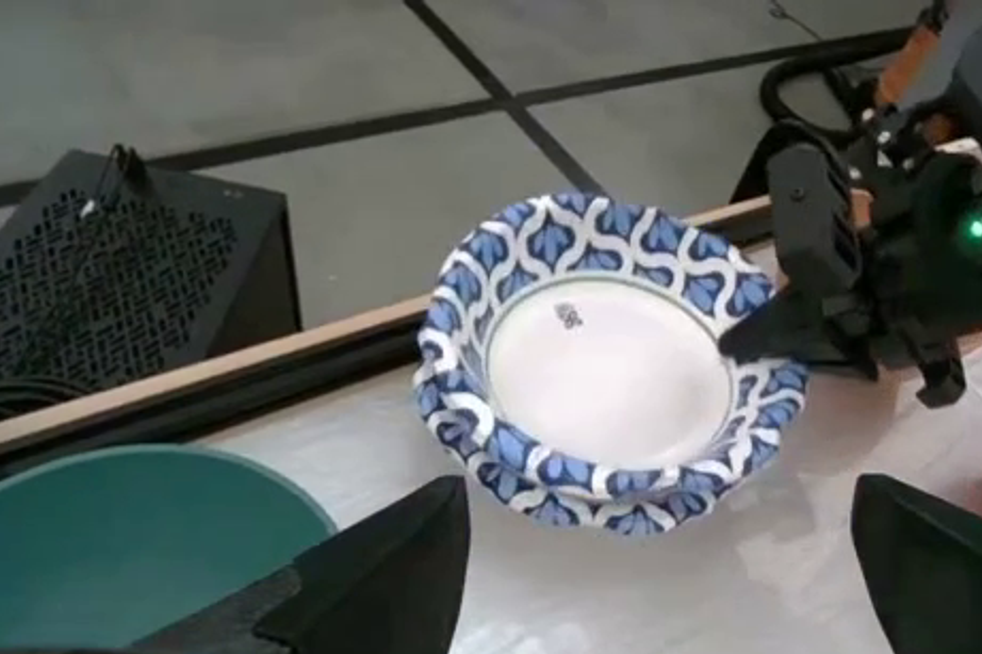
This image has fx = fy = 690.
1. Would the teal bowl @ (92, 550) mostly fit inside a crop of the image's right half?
no
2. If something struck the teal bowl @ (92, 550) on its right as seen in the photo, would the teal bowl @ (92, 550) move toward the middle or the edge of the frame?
the edge
